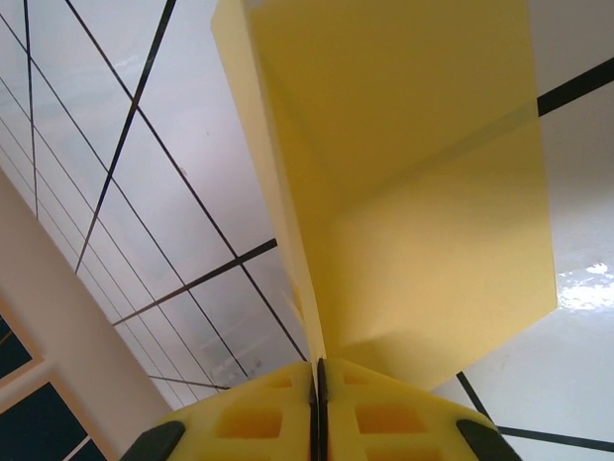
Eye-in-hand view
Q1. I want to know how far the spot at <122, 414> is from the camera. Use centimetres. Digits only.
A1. 62.6

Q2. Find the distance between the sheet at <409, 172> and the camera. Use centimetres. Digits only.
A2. 11.1

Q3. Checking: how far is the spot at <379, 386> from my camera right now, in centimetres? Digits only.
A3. 7.4

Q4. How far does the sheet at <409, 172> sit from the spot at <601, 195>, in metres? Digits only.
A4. 0.045

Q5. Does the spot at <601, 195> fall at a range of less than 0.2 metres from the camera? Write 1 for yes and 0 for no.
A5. 1

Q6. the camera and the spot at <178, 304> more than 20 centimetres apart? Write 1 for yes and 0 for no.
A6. 1

